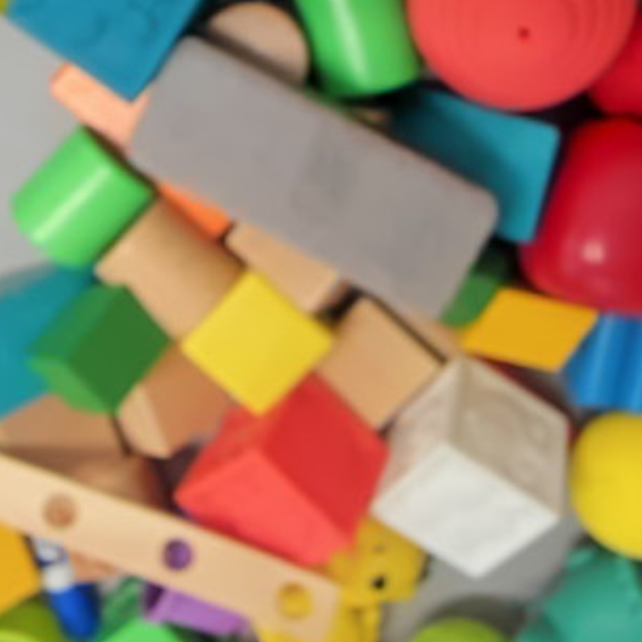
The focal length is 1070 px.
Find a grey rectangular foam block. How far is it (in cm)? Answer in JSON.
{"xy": [316, 174], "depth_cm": 37.4}
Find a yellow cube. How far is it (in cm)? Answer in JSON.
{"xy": [257, 340], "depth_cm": 42.5}
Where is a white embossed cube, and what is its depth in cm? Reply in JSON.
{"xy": [471, 467], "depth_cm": 40.7}
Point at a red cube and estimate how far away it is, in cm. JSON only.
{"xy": [284, 475], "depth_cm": 41.3}
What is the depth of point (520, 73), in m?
0.367
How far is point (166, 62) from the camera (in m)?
0.371
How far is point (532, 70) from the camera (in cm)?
36.6
